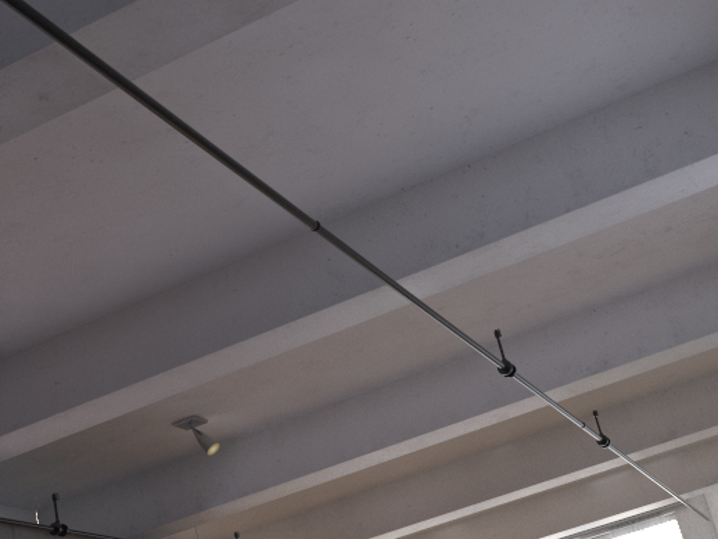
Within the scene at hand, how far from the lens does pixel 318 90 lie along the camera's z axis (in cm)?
577

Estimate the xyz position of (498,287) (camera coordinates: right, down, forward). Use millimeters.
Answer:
(961, 126, 8461)

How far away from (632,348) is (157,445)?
3.84 meters

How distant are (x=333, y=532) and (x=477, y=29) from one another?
8091mm

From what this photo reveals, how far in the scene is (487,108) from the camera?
6.26m

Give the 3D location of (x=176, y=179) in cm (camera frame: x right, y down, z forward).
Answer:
(-91, -45, 620)

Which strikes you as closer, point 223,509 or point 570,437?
point 223,509

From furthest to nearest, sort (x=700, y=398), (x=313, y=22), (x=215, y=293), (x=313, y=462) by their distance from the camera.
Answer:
1. (x=700, y=398)
2. (x=313, y=462)
3. (x=215, y=293)
4. (x=313, y=22)

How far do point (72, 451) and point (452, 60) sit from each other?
5.18 metres

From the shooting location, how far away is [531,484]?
39.3 feet

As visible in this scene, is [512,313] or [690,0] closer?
[690,0]

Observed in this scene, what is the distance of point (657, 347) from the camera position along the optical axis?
896cm

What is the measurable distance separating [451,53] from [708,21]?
1.30 m

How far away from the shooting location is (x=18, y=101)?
448 centimetres

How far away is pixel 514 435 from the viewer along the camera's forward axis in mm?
12071

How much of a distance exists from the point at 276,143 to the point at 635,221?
9.48ft

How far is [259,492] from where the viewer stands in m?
9.97

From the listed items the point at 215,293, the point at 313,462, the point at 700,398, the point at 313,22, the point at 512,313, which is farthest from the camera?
the point at 700,398

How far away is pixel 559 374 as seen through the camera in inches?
362

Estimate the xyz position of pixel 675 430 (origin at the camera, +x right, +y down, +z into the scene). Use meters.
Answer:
(3.01, 1.53, 11.59)

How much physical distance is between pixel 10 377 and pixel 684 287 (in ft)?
15.7

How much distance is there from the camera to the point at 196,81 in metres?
5.49

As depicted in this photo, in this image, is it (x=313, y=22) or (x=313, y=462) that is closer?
(x=313, y=22)
